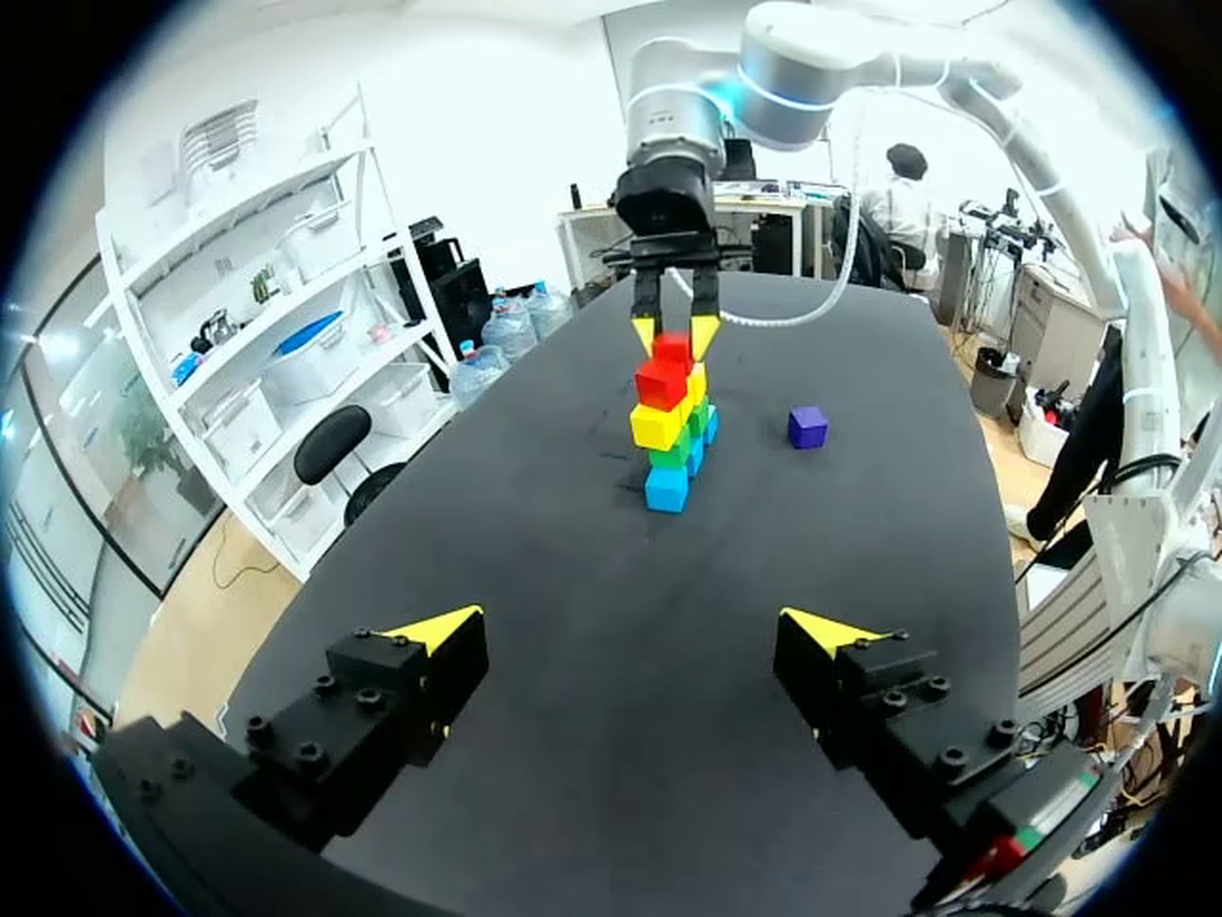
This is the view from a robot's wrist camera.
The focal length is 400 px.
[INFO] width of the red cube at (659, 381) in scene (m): 0.039
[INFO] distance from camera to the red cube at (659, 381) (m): 0.301
